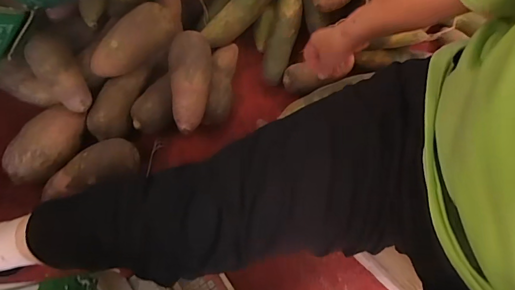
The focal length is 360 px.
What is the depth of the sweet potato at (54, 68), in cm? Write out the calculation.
Edge pixels: (33, 36), (88, 109)
Actual size ≈ 15.6 cm
Apparent size = √((88 - 33)² + (109 - 36)²) = 91 px
Distance = focal length × actual size / apparent size = 360 × 15.6 / 91 = 61.7 cm
